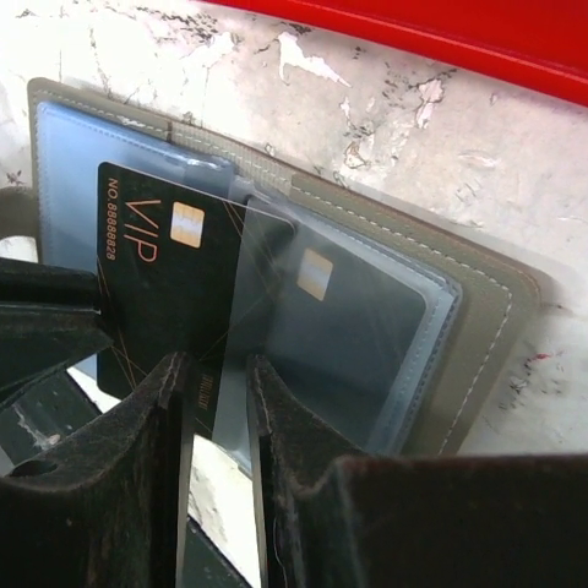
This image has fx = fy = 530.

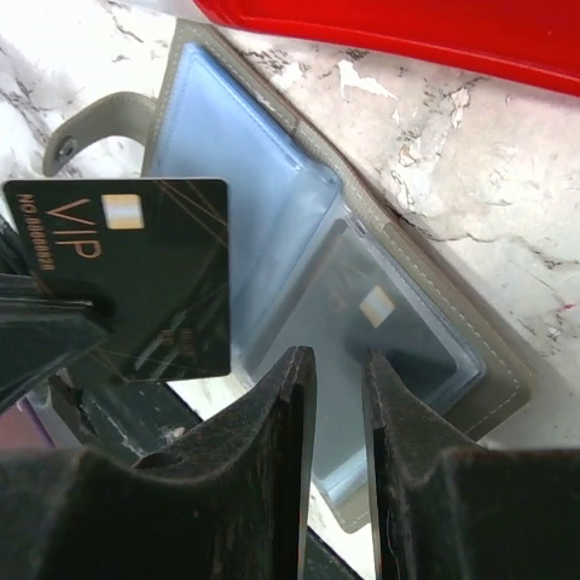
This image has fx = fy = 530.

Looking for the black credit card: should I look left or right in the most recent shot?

left

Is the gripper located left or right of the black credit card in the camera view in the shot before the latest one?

right

